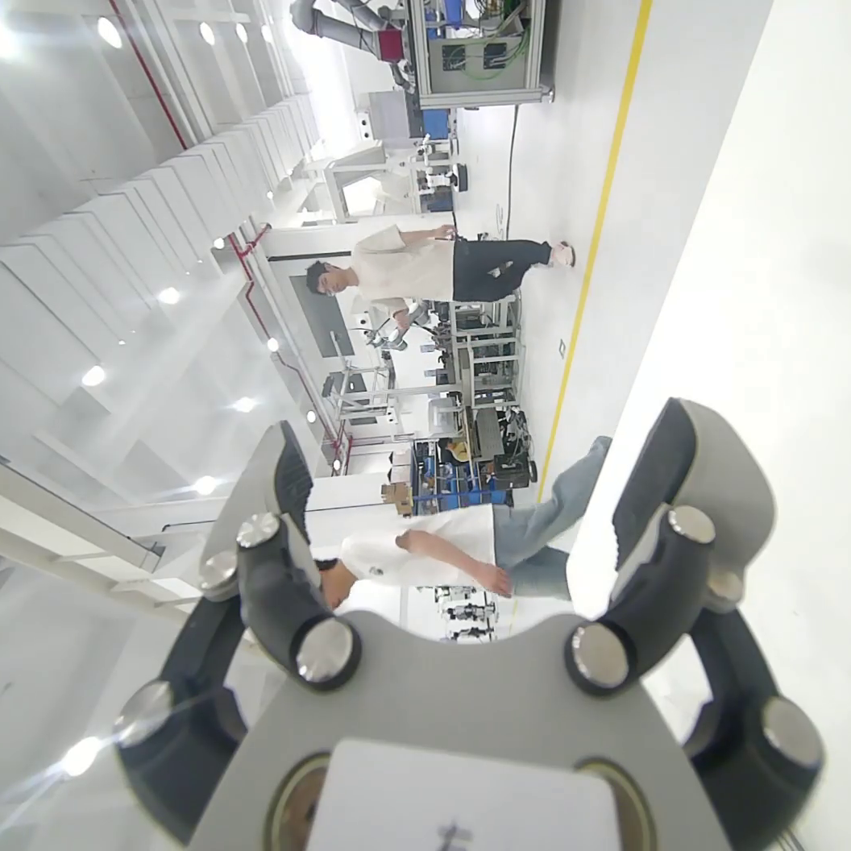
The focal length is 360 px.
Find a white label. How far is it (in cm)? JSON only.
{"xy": [387, 796], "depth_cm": 4.4}
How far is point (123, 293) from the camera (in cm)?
316.2
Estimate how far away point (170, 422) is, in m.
4.153
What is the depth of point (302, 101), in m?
5.531
